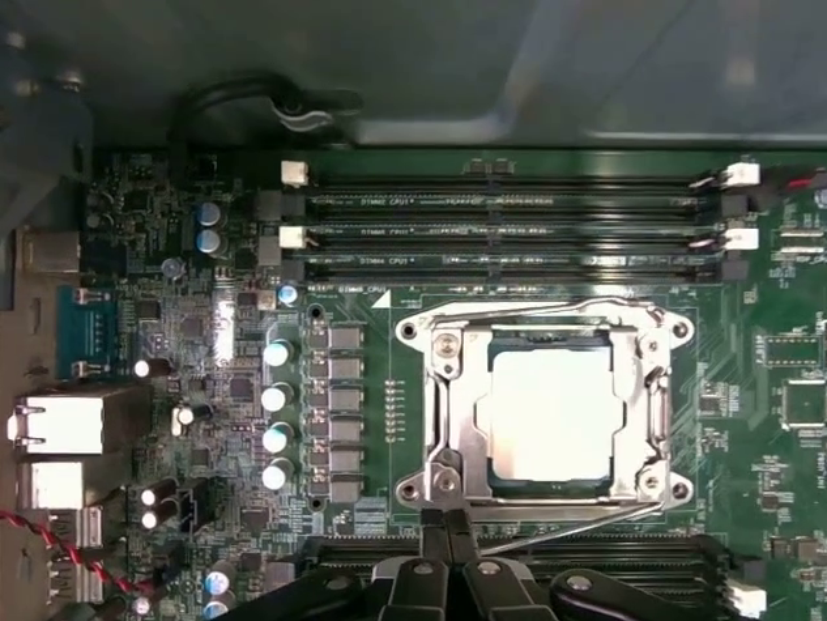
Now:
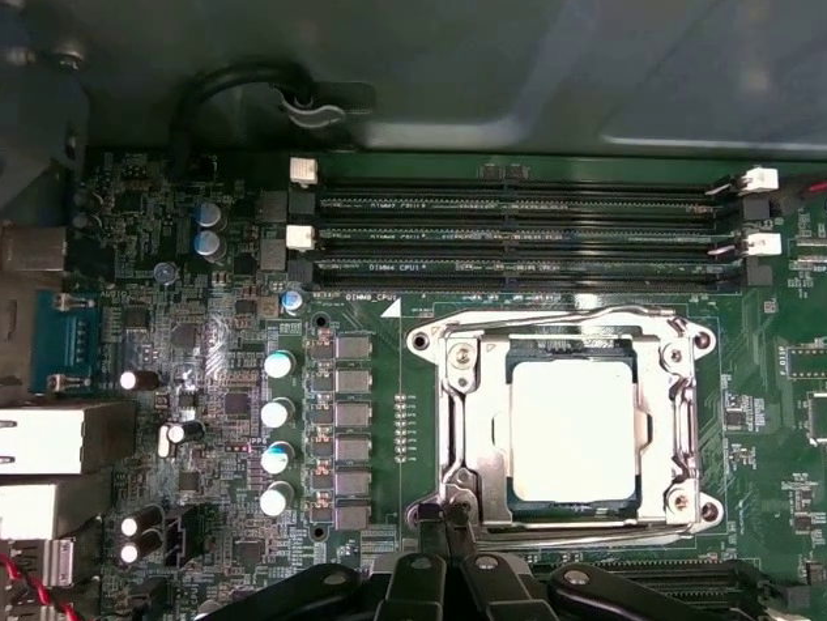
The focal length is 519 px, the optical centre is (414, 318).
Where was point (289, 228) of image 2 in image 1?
[281, 228]
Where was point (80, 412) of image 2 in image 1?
[99, 400]
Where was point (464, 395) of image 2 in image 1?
[448, 381]
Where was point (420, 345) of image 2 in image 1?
[408, 334]
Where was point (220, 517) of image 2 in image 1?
[228, 488]
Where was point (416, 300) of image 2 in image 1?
[404, 292]
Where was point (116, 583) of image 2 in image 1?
[141, 544]
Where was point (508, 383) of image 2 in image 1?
[490, 371]
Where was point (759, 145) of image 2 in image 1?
[749, 137]
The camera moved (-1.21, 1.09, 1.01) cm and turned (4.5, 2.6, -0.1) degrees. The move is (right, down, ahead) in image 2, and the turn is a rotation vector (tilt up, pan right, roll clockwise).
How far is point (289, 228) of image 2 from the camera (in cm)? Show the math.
Same point in image 1: (281, 228)
Lens distortion: small
With the camera's turn undone = (281, 228) rotated by (-4.5, -2.6, 0.1) degrees = (257, 268)
Disparity in y = 268 - 228 = 40 px
Pixels from centre = 268 - 318 = -50 px
Depth = (focal length · move down - pixels from centre · move ahead) / disparity = (519 · 1.09 - (-50) · 1.01) / 40 = (565.71 - (-50.5)) / 40 = 616.21 / 40 = 15.4 cm
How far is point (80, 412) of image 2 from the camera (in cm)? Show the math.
Same point in image 1: (99, 400)
Lens distortion: small
With the camera's turn undone = (99, 400) rotated by (-4.5, -2.6, 0.1) degrees = (60, 445)
Disparity in y = 445 - 412 = 33 px
Pixels from centre = 445 - 318 = 127 px
Depth = (focal length · move down - pixels from centre · move ahead) / disparity = (519 · 1.09 - 127 · 1.01) / 33 = (565.71 - 128.27) / 33 = 437.44 / 33 = 13.3 cm
